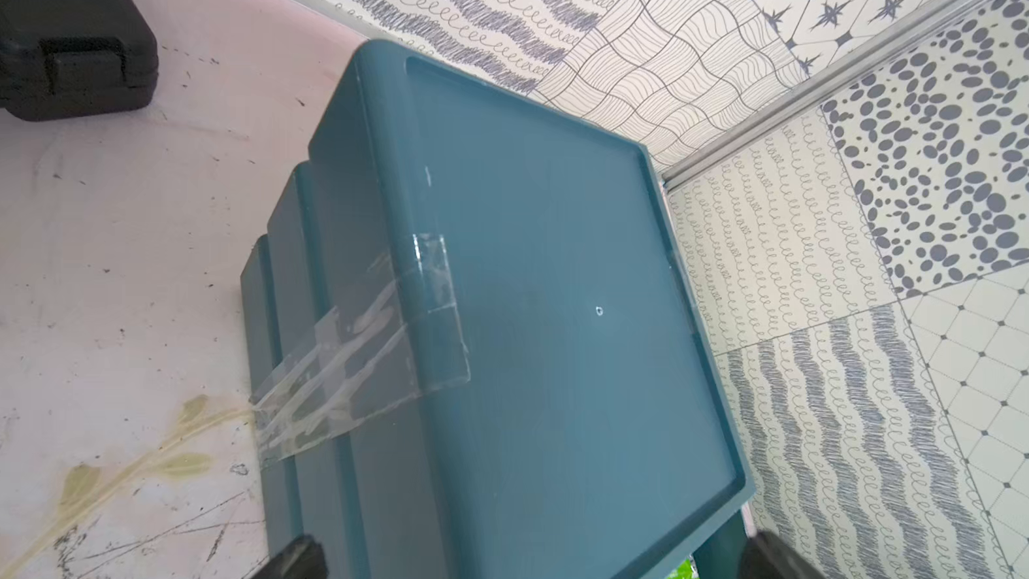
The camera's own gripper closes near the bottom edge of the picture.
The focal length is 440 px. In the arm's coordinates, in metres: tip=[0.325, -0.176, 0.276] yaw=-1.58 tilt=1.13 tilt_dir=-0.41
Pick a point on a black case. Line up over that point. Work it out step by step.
Black case: pixel (27, 12)
Spot straight below the gripper: (438, 564)
Error right in the image ≈ -0.188 m
Error up in the image ≈ 0.230 m
Image right, in the arm's axes = (cos(yaw), sin(yaw)) = (cos(-1.58), sin(-1.58)) = (-0.009, -1.000)
Image up, in the arm's axes = (-sin(yaw), cos(yaw)) = (1.000, -0.009)
Move = error right × image right + error up × image up = -0.188 × (-0.009, -1.000) + 0.230 × (1.000, -0.009) = (0.232, 0.186) m
Goal = tip + move = (0.325, -0.176) + (0.232, 0.186) = (0.557, 0.010) m
Length of the move = √(0.232² + 0.186²) = 0.297 m
Already lined up (within 0.02 m)? 0.297 ≥ 0.02, so no
